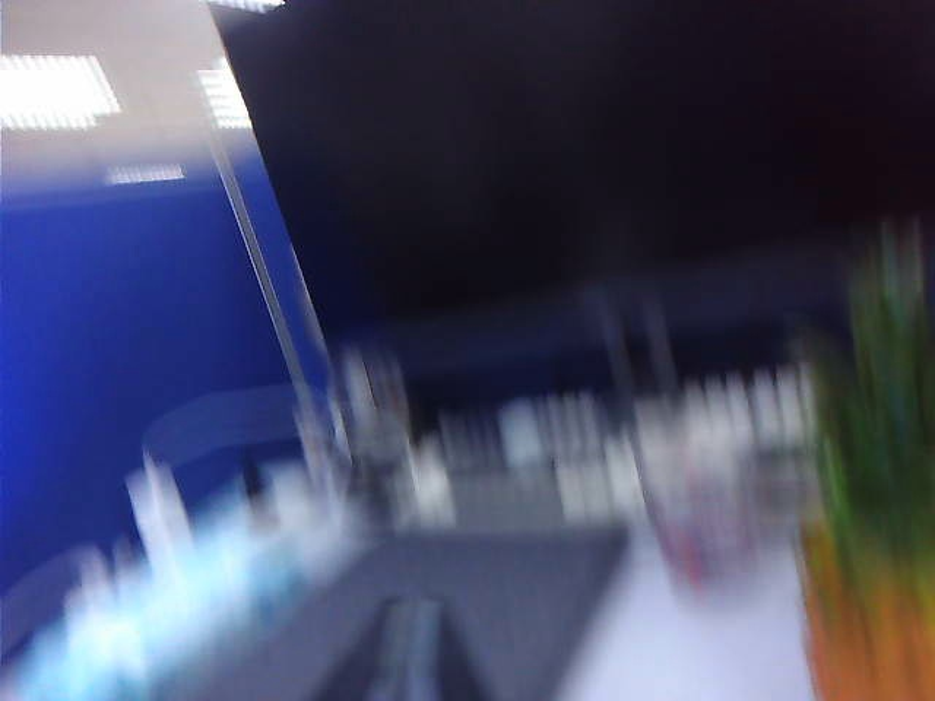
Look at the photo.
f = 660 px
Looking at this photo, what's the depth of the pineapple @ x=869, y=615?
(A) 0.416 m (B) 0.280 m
(B)
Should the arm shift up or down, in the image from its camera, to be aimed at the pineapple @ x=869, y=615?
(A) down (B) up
(A)
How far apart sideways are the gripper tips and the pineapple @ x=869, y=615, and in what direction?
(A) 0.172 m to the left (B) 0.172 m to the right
(B)
